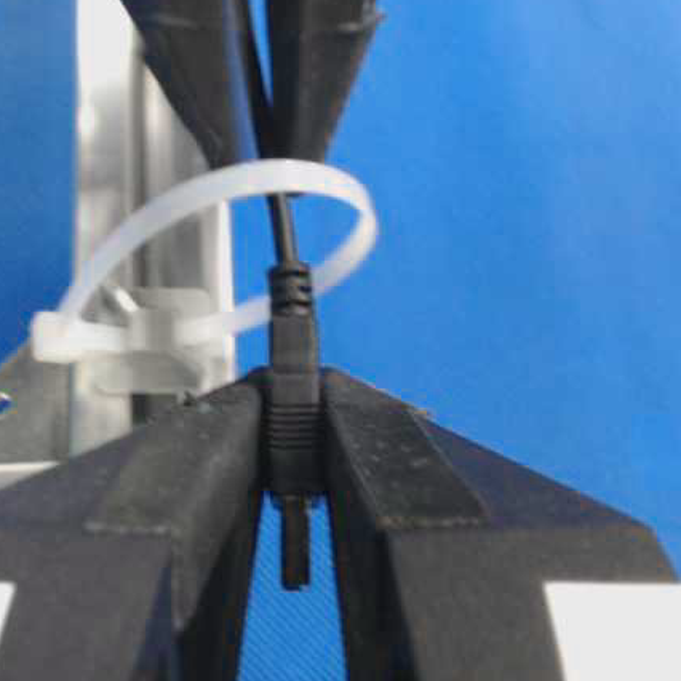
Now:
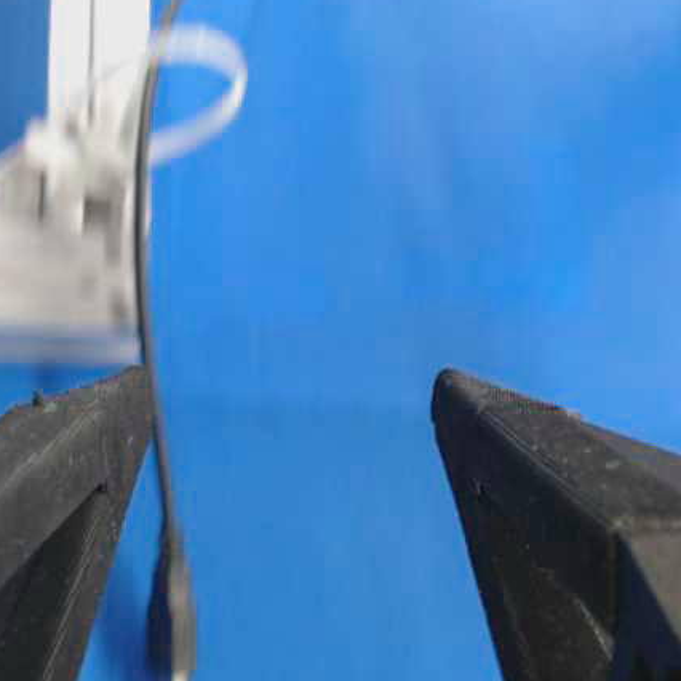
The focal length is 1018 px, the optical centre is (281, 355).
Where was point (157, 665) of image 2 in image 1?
out of view
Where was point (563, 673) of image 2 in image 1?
on the gripper
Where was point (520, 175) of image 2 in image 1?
out of view
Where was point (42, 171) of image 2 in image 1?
[66, 365]
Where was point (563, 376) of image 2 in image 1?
out of view
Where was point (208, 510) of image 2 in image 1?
out of view
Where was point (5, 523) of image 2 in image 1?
on the gripper
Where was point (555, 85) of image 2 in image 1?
out of view
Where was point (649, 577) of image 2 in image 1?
on the gripper
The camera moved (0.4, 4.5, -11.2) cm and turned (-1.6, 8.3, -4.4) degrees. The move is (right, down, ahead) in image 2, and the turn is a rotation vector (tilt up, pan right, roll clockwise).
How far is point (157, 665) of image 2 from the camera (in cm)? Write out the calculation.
Match in image 1: out of view, so can't triangulate
Estimated depth ≈ 27.3 cm
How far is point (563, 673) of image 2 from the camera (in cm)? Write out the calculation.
Match in image 1: it moves with the camera, so can't triangulate
Estimated depth ≈ 11.8 cm
